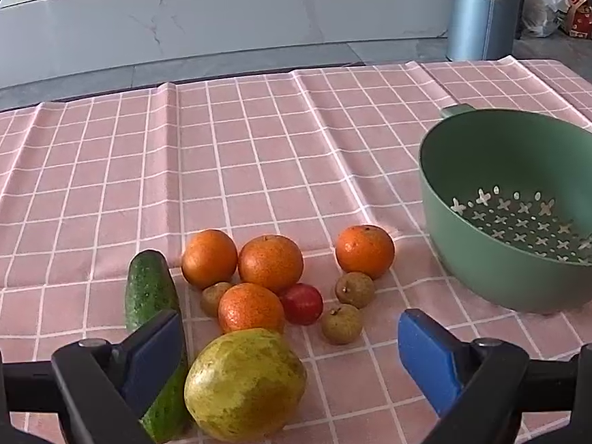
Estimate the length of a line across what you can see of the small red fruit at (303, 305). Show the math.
Actual size: about 2.8 cm
Opposite edges: (297, 284), (309, 324)
Size in pixels = sqrt((309 - 297)^2 + (324 - 284)^2) = 42 px
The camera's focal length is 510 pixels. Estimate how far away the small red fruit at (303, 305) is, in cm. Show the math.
Depth = focal length * actual size / size in pixels = 510 * 2.8 / 42 = 34.0 cm
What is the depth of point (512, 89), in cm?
63.3
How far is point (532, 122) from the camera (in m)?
0.414
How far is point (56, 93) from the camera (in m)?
1.604
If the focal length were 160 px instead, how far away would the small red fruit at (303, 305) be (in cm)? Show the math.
Depth = focal length * actual size / size in pixels = 160 * 2.8 / 42 = 10.7 cm
